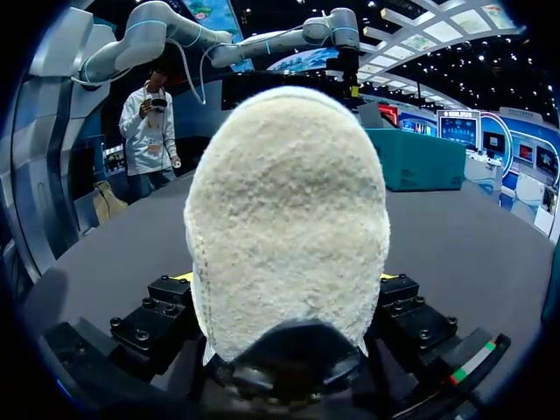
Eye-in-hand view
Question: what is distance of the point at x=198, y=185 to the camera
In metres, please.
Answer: 0.049 m or so.

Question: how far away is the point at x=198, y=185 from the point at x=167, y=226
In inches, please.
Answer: My estimate is 9.8 in.

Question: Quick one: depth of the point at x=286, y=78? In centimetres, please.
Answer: It's 226.5 cm away.

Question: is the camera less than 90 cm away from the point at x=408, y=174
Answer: yep

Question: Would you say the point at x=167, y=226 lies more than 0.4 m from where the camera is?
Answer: nope

